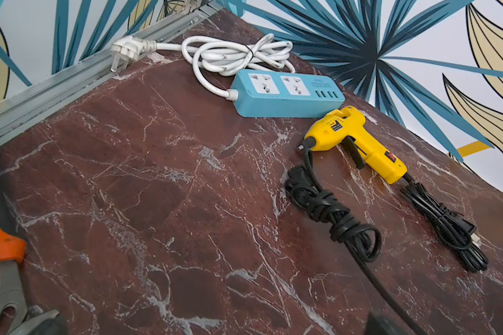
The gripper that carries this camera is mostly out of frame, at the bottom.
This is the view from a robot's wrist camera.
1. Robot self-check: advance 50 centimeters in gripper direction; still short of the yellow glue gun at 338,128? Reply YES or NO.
NO.
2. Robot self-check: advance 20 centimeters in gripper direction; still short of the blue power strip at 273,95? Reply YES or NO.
YES.
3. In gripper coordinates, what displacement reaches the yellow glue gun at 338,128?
Shift 15.3 centimeters right, 6.2 centimeters down and 29.7 centimeters forward.
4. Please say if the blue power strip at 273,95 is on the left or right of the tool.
From what I can see, right.
